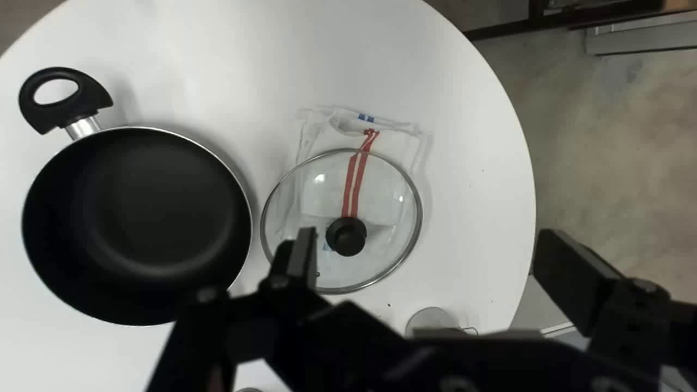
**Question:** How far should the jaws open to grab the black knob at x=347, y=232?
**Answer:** 2.4 inches, roughly.

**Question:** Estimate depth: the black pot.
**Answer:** Around 22.1 inches.

